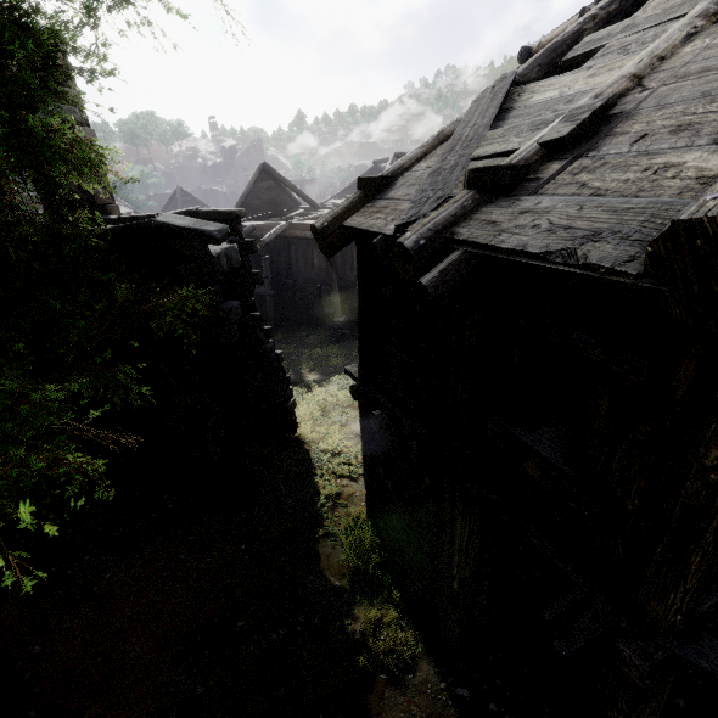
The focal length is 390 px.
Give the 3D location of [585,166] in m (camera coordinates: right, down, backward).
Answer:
(1.73, -1.48, -3.04)

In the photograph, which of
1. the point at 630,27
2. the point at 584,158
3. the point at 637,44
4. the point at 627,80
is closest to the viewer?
the point at 584,158

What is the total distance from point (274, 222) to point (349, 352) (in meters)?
9.20

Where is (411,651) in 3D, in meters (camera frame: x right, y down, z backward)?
(0.84, 4.73, -6.29)

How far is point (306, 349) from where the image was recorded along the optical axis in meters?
20.0

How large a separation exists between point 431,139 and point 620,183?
12.2 feet

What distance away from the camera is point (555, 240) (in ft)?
8.12

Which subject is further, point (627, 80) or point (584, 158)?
point (627, 80)

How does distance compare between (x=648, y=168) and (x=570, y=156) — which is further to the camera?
(x=570, y=156)

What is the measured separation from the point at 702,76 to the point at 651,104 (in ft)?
1.11

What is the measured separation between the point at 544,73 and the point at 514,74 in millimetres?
740

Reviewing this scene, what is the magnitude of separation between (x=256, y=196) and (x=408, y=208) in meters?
24.8

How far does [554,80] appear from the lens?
4.89 metres

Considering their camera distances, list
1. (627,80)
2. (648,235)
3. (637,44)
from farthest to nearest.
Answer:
1. (637,44)
2. (627,80)
3. (648,235)

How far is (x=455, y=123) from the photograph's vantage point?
18.8 feet

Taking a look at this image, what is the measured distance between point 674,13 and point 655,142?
2949 millimetres

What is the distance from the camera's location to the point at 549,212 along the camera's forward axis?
274cm

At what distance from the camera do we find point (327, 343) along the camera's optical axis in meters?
20.3

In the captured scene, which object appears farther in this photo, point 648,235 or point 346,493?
point 346,493

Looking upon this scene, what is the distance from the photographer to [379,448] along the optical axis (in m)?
7.25

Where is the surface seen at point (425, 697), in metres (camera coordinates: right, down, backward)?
(0.98, 5.06, -5.80)

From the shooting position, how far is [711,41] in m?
3.34

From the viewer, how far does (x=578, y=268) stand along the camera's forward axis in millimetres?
2256
